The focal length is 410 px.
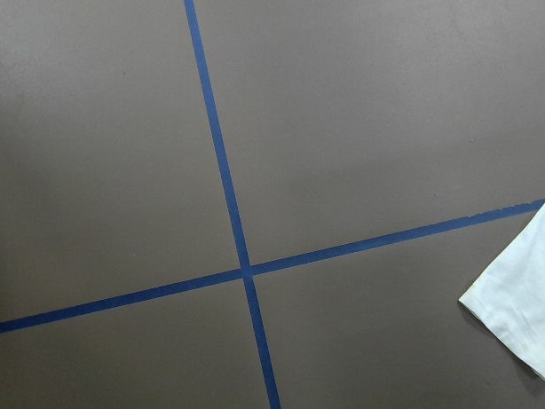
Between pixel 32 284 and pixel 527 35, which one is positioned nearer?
pixel 32 284

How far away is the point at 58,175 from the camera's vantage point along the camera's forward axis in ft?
1.385

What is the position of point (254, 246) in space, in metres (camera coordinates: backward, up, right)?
(-0.414, -0.042, -0.018)

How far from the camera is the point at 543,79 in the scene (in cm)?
43.9

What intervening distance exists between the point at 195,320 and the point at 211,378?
0.057 m

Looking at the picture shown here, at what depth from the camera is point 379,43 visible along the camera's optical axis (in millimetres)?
444

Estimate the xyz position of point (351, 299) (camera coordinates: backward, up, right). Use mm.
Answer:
(-407, -94, 79)

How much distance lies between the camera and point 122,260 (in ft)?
1.349

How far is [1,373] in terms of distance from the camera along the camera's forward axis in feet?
1.299

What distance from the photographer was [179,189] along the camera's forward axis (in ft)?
1.382

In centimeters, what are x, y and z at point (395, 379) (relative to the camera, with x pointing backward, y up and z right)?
(-39.7, -16.9, 11.9)

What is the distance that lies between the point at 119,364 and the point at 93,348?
0.030m

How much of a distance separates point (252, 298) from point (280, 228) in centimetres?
7.5

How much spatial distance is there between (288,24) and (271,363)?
0.352m

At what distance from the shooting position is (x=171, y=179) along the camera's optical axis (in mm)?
422

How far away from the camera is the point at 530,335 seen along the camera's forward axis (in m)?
0.400

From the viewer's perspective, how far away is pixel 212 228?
416 mm

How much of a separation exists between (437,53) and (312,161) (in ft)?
0.589

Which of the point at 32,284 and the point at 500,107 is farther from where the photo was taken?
the point at 500,107

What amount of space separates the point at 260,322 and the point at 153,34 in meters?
0.322

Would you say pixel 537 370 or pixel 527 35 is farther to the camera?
pixel 527 35
